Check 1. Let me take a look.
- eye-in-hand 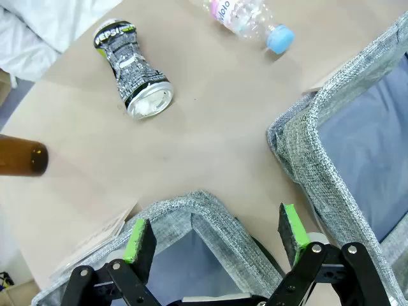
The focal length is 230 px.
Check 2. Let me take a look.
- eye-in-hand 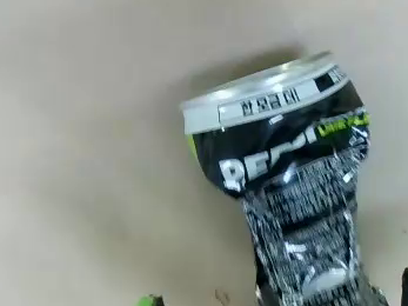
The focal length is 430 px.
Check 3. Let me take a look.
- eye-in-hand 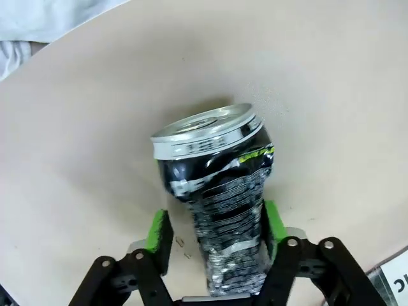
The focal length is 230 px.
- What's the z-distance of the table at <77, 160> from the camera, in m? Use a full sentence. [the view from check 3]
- The range from the camera to the table at <77, 160> is 0.147 m.
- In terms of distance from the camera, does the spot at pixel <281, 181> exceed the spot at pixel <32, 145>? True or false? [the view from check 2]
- False
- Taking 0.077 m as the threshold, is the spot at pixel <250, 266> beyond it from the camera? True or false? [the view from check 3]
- True
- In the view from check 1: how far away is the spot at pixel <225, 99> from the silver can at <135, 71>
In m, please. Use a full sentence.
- distance from the silver can at <135, 71> to the spot at pixel <225, 99> is roughly 0.105 m
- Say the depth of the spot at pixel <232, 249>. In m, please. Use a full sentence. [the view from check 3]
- Along the camera's viewing axis, the spot at pixel <232, 249> is 0.119 m out.
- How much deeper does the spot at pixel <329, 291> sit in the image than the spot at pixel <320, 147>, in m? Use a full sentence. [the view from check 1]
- Relative to the spot at pixel <320, 147>, the spot at pixel <329, 291> is further back by 0.092 m.
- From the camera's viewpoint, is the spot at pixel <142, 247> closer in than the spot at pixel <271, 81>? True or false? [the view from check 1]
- True
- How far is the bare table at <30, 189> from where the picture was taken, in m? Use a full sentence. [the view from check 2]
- The bare table at <30, 189> is at a depth of 0.182 m.
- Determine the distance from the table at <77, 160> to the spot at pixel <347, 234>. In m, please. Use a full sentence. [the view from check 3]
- The actual distance between the table at <77, 160> and the spot at pixel <347, 234> is close to 0.231 m.
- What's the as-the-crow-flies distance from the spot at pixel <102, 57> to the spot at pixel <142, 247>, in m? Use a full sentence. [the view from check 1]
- The real-world distance between the spot at pixel <102, 57> and the spot at pixel <142, 247> is approximately 0.286 m.
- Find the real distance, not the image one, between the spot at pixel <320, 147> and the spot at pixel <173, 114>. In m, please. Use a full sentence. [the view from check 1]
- The segment joining the spot at pixel <320, 147> and the spot at pixel <173, 114> has a length of 0.181 m.
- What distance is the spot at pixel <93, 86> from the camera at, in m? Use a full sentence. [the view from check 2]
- Measured from the camera, the spot at pixel <93, 86> is 0.170 m away.
